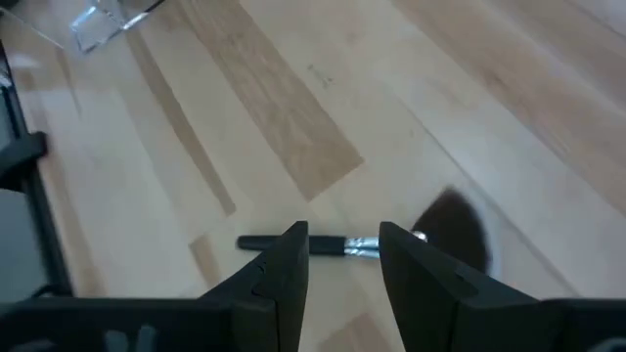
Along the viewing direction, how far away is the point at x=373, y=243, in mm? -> From the viewpoint of this photo, the point at x=373, y=243 is 180 millimeters away.
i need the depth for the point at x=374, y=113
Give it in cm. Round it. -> From where the picture was taken, the point at x=374, y=113 is about 21 centimeters away.
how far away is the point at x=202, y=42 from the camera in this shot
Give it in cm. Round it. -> The point at x=202, y=42 lies at roughly 27 centimeters from the camera.
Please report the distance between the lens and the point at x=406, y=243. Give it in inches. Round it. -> The estimated depth of the point at x=406, y=243 from the camera is 3 inches.
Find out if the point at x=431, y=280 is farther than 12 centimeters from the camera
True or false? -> False
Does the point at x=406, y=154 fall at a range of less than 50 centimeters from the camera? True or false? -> True
